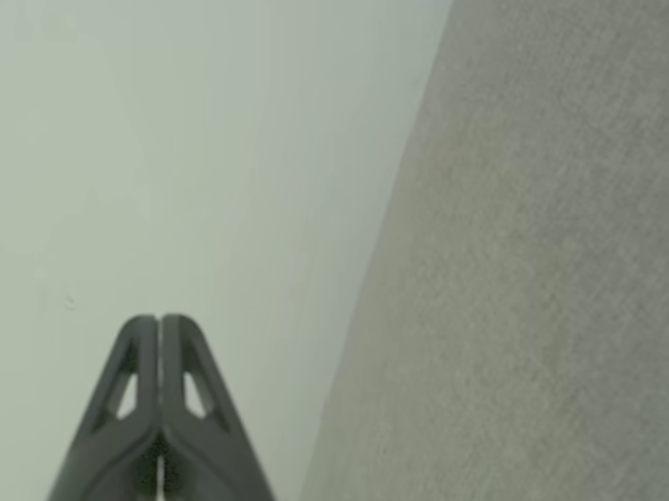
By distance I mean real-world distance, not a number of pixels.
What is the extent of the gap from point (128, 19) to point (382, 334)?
0.950 feet

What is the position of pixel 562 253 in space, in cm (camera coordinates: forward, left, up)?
(23.9, -7.2, -0.2)

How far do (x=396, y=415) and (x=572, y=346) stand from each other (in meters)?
0.154

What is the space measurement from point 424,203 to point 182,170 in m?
0.236

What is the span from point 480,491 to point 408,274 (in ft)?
0.412

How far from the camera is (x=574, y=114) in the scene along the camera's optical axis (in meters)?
0.242

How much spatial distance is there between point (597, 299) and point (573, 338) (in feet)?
0.051

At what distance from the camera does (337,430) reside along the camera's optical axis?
0.470 meters

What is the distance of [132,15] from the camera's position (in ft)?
1.528

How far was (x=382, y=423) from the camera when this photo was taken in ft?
1.263

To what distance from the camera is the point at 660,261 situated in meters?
0.200

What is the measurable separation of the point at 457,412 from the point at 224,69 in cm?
31.8

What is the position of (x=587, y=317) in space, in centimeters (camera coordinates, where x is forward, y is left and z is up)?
(22.4, -7.5, -2.1)

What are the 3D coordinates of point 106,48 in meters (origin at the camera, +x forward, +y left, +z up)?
(0.469, 0.167, 0.153)

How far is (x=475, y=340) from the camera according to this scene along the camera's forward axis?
28.8 centimetres

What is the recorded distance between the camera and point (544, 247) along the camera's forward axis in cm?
24.9

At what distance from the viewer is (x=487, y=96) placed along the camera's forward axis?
0.984 ft

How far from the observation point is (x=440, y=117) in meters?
0.346
